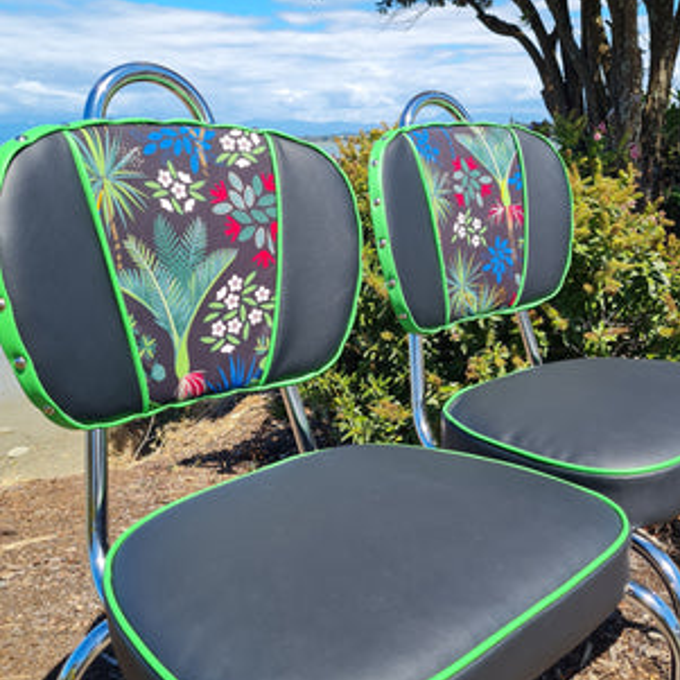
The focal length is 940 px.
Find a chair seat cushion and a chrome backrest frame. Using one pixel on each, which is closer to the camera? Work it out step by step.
Chair seat cushion: at (353, 615), depth ≈ 59.4 cm
Chrome backrest frame: at (98, 434), depth ≈ 81.2 cm
Comparison: 59.4 < 81.2
Closer to the camera: chair seat cushion
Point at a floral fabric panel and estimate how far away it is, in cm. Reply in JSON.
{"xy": [188, 247], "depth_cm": 86.1}
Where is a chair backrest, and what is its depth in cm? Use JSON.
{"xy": [468, 220], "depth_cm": 111.8}
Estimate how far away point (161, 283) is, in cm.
84.0
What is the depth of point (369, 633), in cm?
58.1
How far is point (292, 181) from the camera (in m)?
0.94
